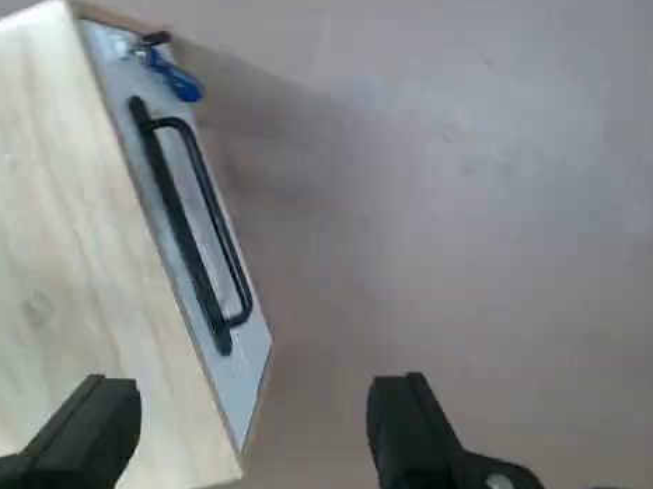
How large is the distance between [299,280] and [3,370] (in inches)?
11.19

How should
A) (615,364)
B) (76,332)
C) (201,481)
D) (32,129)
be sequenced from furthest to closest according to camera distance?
(615,364), (201,481), (76,332), (32,129)

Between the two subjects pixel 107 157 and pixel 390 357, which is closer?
pixel 107 157

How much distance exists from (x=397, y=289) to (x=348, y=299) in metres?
0.051

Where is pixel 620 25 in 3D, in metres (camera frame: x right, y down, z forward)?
(0.262, -0.196, 0.490)

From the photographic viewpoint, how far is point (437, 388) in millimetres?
592

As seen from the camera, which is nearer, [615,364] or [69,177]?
[69,177]

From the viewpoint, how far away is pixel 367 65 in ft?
1.673

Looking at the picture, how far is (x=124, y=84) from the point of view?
350mm

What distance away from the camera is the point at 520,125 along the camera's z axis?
0.517 meters

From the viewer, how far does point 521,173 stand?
1.734ft

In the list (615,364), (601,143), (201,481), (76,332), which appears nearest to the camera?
(76,332)

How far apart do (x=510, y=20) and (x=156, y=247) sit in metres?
0.376

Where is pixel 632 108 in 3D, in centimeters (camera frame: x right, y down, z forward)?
(28.0, -12.5, 50.8)

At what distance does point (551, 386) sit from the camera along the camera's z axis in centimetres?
58.4

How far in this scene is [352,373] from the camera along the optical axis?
0.593 m

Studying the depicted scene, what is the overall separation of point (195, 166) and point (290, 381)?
29.5cm

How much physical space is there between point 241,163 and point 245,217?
5.6cm

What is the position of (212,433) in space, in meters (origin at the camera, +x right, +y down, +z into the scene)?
(-0.080, 0.132, 0.382)

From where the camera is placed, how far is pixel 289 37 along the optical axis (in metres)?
0.507

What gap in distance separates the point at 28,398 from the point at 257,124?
31.1 centimetres

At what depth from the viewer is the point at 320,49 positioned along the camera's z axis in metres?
0.508
